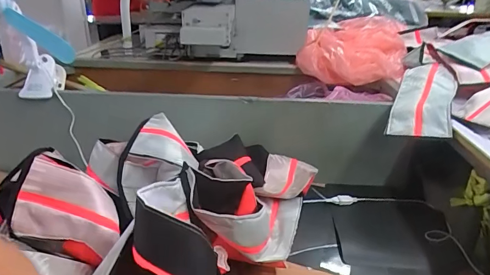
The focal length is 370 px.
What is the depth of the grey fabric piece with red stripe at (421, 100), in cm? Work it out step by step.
Opposite edges: (426, 64), (426, 137)
Actual span ~ 19.0 cm
Span in pixels = 137 - 64 = 73 px
Depth = focal length * actual span / span in pixels = 370 * 19.0 / 73 = 96.3 cm
